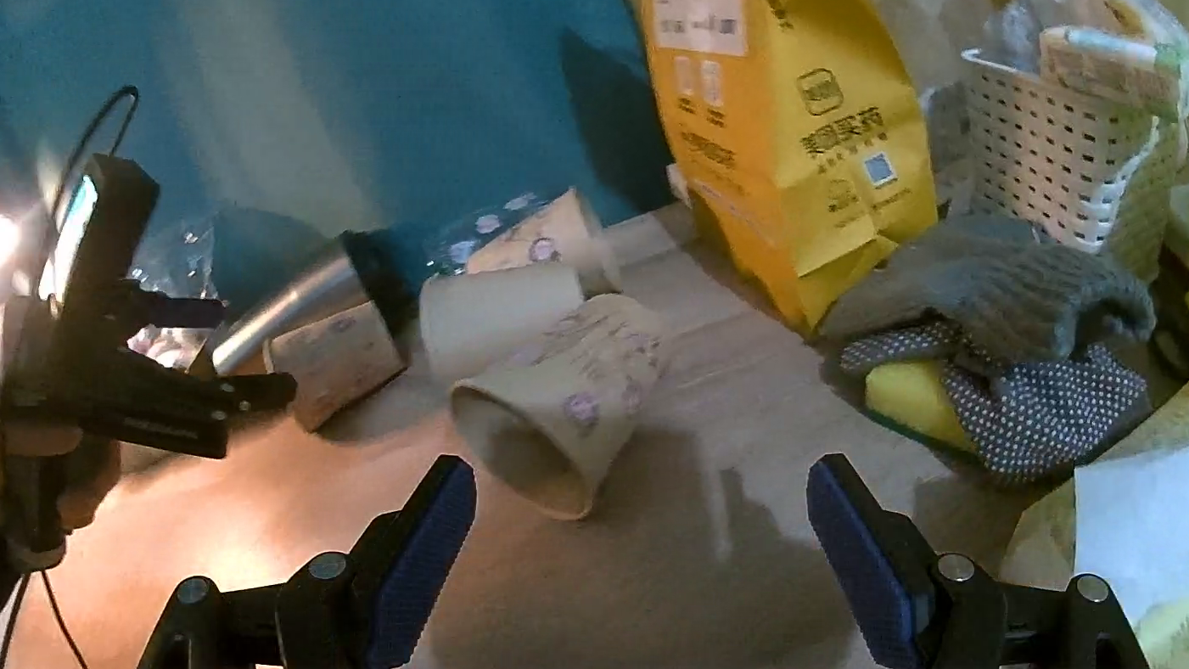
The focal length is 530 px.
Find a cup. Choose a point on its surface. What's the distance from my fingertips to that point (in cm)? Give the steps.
Where the fingertips would meet: pixel (650, 465), depth ≈ 12.9 cm
Cup: pixel (546, 416), depth ≈ 17.2 cm
Ahead = object depth − fingertip depth = 17.2 − 12.9 = 4.3 cm
Right of the fingertips ≈ -3.4 cm
Down from the fingertips ≈ -0.4 cm
Total distance = √(ahead² + right² + down²) = √(4.3² + (-3.4)² + (-0.4)²) = 5.5 cm
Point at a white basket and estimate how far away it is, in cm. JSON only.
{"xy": [1084, 167], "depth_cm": 15.1}
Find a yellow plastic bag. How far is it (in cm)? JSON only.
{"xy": [792, 117], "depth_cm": 19.5}
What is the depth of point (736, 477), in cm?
20.1
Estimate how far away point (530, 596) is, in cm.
17.9
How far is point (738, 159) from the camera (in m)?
0.223
